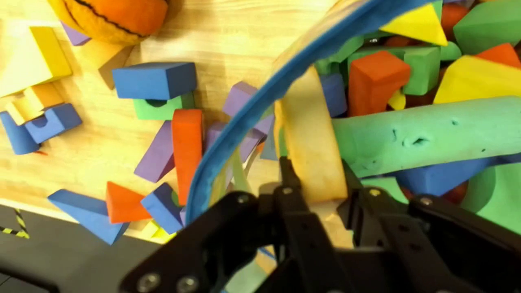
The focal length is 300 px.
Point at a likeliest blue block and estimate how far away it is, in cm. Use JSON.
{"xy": [154, 81], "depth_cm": 34.9}
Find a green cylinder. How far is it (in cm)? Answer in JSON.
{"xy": [431, 134], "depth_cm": 17.2}
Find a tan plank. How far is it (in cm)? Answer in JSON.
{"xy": [313, 134], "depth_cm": 15.7}
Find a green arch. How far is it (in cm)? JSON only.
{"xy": [163, 106], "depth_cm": 40.2}
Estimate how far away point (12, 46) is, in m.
0.479
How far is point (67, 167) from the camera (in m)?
0.546
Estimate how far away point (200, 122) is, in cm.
37.1
